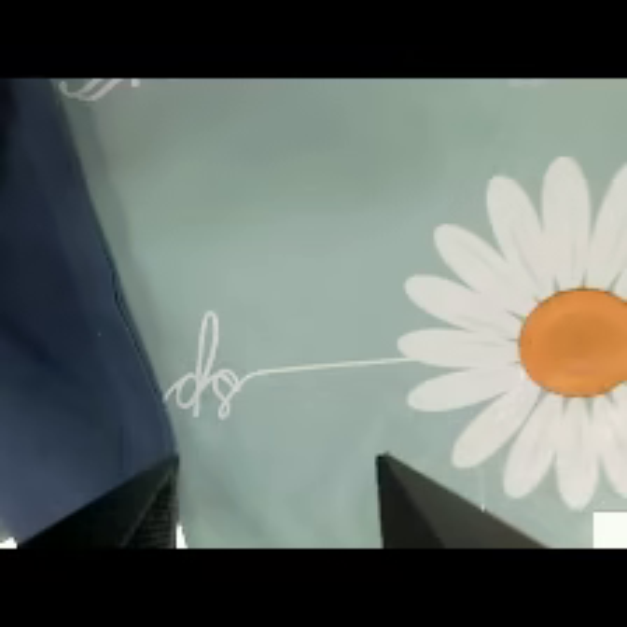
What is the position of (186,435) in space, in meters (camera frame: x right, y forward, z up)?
(-0.037, 0.275, -0.036)

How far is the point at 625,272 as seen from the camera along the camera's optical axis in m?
0.208

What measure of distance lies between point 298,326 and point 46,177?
4.58 inches

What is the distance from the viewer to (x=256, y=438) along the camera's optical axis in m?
0.266

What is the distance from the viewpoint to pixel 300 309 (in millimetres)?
244

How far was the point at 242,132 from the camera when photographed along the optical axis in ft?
0.755

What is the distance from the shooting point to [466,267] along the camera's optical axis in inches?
8.71

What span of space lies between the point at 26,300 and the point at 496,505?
0.208 metres

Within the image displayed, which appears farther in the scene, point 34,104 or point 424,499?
point 34,104

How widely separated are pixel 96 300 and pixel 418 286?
0.428ft

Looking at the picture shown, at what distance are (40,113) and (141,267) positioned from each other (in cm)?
6.9

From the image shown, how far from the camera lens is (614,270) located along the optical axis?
0.208 metres

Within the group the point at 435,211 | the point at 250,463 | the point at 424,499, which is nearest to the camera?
the point at 424,499

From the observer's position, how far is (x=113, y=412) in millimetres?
279

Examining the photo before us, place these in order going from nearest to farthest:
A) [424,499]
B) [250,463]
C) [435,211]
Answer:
[424,499], [435,211], [250,463]

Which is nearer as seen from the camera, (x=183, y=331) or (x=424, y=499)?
(x=424, y=499)

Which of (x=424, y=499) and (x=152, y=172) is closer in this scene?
(x=424, y=499)

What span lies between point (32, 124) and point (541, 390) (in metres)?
0.215

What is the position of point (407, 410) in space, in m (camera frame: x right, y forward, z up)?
(0.051, 0.243, -0.023)

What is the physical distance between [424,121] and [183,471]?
0.171 metres

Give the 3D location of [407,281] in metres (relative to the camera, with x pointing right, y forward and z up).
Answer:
(0.048, 0.229, 0.025)

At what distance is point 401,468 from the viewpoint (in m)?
0.183

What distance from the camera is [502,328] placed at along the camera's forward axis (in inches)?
8.81
